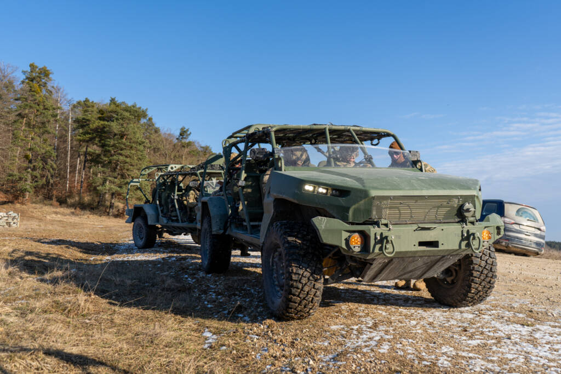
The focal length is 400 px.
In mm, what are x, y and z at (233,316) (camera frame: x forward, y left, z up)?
(4590, 532, -1476)

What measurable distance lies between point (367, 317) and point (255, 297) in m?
1.58

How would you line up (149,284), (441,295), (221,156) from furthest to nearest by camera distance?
1. (221,156)
2. (149,284)
3. (441,295)

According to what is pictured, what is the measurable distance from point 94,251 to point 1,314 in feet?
22.1

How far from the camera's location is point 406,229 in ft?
12.3

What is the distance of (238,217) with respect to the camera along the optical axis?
6496 mm

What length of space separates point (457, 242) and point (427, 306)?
56.5 inches

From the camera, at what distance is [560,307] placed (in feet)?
16.6

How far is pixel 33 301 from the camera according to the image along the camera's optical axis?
4703mm

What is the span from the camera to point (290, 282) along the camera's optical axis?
389cm

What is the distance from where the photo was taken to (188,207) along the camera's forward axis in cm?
1077

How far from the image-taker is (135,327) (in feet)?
13.6

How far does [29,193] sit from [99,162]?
754cm

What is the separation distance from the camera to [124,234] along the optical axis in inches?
715

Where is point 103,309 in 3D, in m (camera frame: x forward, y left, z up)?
(4.74, 2.07, -1.44)

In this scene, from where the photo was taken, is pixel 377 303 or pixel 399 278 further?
pixel 377 303

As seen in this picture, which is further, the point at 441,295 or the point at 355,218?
the point at 441,295

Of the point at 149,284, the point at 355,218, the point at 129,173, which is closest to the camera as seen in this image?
the point at 355,218

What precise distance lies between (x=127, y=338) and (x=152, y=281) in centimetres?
268

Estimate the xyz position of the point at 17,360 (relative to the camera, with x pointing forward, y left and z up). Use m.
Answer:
(3.08, 2.01, -1.32)

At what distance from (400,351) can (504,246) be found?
36.2 feet

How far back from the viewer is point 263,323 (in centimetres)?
420

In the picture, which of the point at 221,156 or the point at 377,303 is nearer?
the point at 377,303
